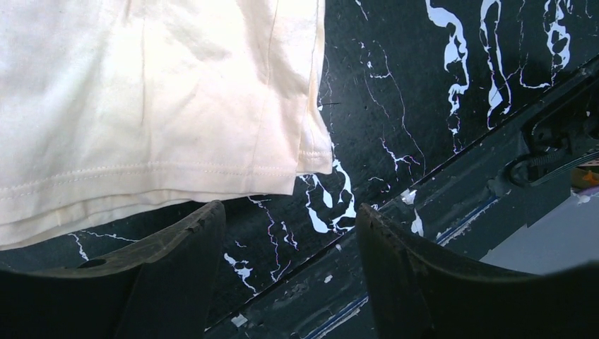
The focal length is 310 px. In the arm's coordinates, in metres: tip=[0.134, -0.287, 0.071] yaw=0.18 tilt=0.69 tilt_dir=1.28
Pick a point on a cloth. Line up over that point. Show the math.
Cloth: pixel (161, 114)
Where the gripper would land: (264, 182)
Error right in the picture ≈ -0.055 m
Error up in the picture ≈ 0.043 m
Picture right, in the arm's axes = (cos(yaw), sin(yaw)) = (cos(0.18), sin(0.18)) = (0.984, 0.179)
Picture up, in the arm's axes = (-sin(yaw), cos(yaw)) = (-0.179, 0.984)
Move = error right × picture right + error up × picture up = -0.055 × (0.984, 0.179) + 0.043 × (-0.179, 0.984) = (-0.062, 0.032) m
Goal = tip + move = (0.134, -0.287) + (-0.062, 0.032) = (0.072, -0.255) m
Distance to move = √((-0.062)² + 0.032²) = 0.070 m
Lined up before the move (within 0.02 m)? 0.070 ≥ 0.02, so no
